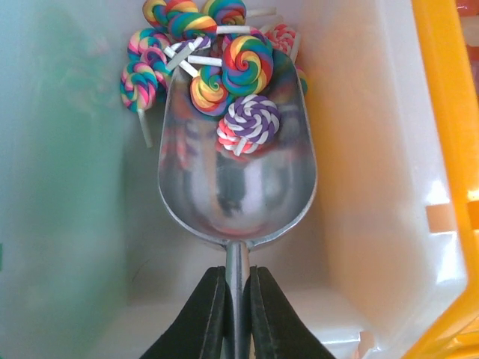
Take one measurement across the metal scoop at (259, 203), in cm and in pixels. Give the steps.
True size ≈ 5.2 cm
Edges: (178, 220), (314, 193)
Size in the image = √((314 - 178)² + (220 - 193)²) = 139 px
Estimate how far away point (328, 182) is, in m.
0.145
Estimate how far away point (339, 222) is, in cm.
14.2
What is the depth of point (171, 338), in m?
0.055
